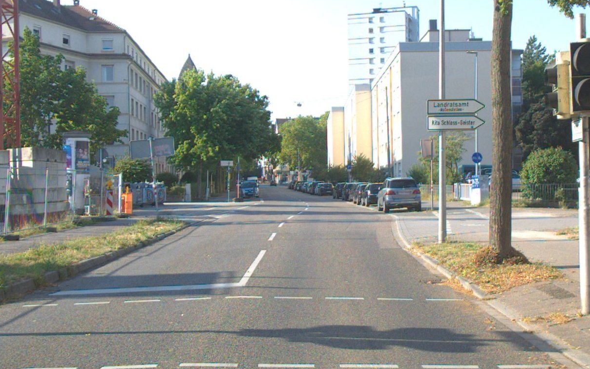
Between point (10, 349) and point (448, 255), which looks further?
point (448, 255)

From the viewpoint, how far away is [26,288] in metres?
12.8

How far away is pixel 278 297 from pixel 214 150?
186ft

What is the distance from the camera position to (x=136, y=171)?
66560 millimetres

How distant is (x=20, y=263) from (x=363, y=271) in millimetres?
6496

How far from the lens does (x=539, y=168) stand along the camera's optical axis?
39355 mm

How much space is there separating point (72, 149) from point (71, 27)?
39776mm

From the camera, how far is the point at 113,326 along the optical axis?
29.2ft

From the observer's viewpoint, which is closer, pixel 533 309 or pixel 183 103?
pixel 533 309

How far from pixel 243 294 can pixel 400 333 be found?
326 cm

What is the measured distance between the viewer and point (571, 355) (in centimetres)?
714

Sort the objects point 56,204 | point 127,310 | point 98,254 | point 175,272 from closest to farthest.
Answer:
point 127,310
point 175,272
point 98,254
point 56,204

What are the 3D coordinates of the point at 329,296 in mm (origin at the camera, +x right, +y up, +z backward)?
(471, -1469, -10800)

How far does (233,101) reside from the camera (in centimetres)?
6829

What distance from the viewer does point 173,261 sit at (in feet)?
54.4

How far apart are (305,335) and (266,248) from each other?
33.7ft

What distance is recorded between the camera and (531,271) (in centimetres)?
1177

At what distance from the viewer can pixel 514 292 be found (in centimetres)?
1075

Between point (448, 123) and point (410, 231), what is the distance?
408 centimetres

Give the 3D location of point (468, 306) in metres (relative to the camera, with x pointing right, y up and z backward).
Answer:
(2.21, -1.48, -10.00)

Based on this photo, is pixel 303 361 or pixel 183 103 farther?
pixel 183 103

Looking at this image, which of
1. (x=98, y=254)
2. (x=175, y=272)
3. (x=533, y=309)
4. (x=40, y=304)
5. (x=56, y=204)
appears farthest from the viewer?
(x=56, y=204)

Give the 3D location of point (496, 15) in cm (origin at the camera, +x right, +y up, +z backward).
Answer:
(328, 262, -1273)
